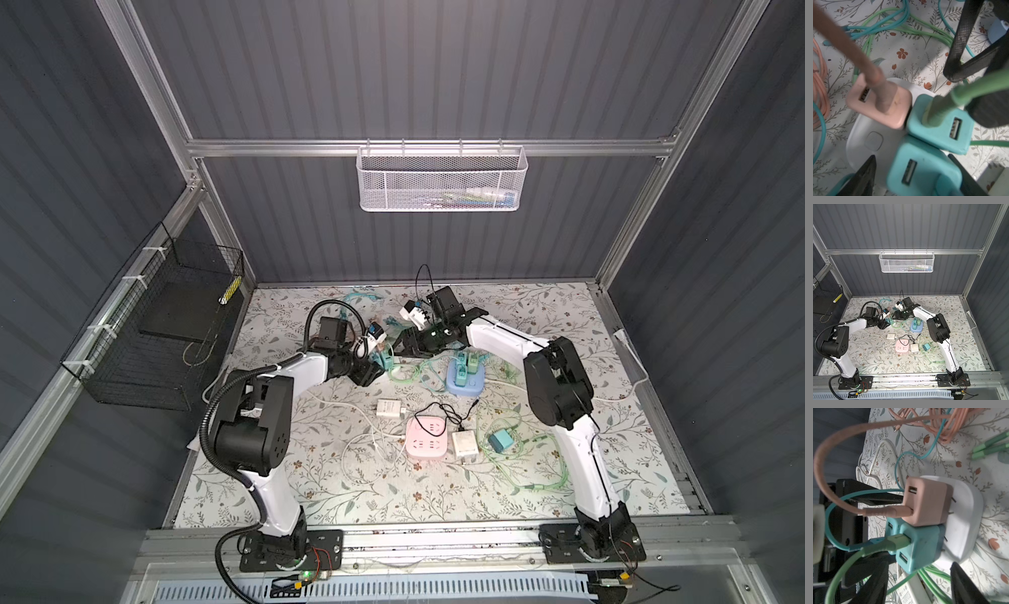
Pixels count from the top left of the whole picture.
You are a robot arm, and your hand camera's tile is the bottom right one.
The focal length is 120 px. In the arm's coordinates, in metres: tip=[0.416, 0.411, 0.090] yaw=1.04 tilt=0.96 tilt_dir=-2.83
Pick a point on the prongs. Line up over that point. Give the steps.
Prongs: pixel (953, 499)
Where the gripper would land: (949, 555)
Error right in the image ≈ 0.008 m
Error up in the image ≈ 0.056 m
Image right, in the arm's axes = (cos(yaw), sin(yaw)) = (cos(1.04), sin(1.04)) = (0.506, 0.862)
Image up, in the arm's axes = (-sin(yaw), cos(yaw)) = (-0.862, 0.506)
Move = error right × image right + error up × image up = 0.008 × (0.506, 0.862) + 0.056 × (-0.862, 0.506) = (-0.044, 0.035) m
New position = tip + move = (0.416, 0.411) + (-0.044, 0.035) = (0.372, 0.446) m
Distance to move = √((-0.044)² + 0.035²) = 0.056 m
Lined up already (within 0.02 m)? 0.056 ≥ 0.02, so no
